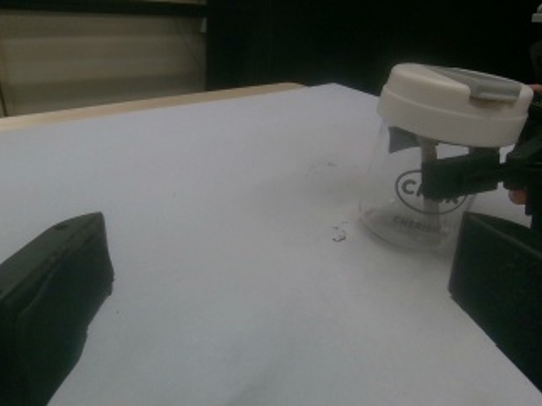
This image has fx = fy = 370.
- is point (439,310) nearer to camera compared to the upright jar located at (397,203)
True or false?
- True
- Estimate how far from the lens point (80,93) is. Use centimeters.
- Roughly 149.7 centimeters.
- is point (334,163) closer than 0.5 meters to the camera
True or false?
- True
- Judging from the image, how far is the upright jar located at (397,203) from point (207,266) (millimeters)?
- 137 millimeters or so.
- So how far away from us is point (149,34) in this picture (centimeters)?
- 159.5 centimeters from the camera.
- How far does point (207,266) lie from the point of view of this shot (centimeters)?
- It's about 22.7 centimeters away.
